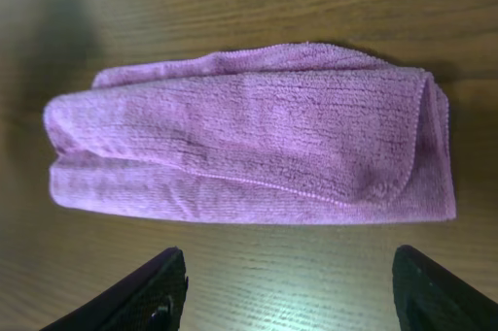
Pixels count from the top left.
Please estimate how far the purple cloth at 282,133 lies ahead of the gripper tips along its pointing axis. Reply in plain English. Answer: Along where the gripper points, the separation between its tips and the purple cloth at 282,133 is 10.7 centimetres.
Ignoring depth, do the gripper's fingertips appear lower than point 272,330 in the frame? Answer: No.
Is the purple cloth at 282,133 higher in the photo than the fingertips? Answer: Yes.
